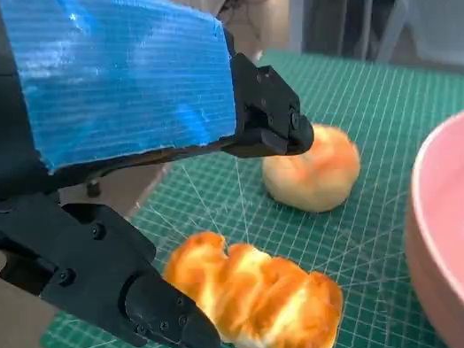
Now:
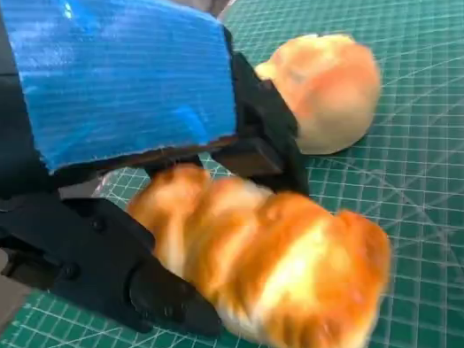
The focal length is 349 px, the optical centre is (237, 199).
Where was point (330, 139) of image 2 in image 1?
[319, 203]
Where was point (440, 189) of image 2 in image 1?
[383, 251]
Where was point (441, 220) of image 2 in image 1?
[380, 272]
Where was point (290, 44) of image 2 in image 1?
hidden
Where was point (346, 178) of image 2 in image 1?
[326, 231]
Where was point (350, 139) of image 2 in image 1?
[332, 204]
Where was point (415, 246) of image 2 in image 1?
[361, 286]
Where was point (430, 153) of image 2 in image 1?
[381, 225]
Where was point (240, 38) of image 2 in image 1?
hidden
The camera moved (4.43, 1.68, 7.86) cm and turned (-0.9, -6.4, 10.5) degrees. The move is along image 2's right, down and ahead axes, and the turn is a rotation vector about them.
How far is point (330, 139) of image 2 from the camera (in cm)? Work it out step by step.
In image 1: (319, 203)
Lens distortion: small
With the camera's turn undone = (319, 203) rotated by (0.9, 6.4, -10.5) degrees = (360, 178)
Parallax in y = 178 - 139 = 39 px
Pixels from centre = 178 - 199 = -21 px
Depth = (focal length · move down - pixels from centre · move ahead) / parallax = (349 · 1.68 - (-21) · 7.86) / 39 = (586.32 - (-165.06)) / 39 = 751.38 / 39 = 19.3 cm
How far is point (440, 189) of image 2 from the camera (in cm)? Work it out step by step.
In image 1: (383, 251)
Lens distortion: small
With the camera's turn undone = (383, 251) rotated by (0.9, 6.4, -10.5) degrees = (438, 216)
Parallax in y = 216 - 189 = 27 px
Pixels from centre = 216 - 199 = 17 px
Depth = (focal length · move down - pixels from centre · move ahead) / parallax = (349 · 1.68 - 17 · 7.86) / 27 = (586.32 - 133.62) / 27 = 452.7 / 27 = 16.8 cm
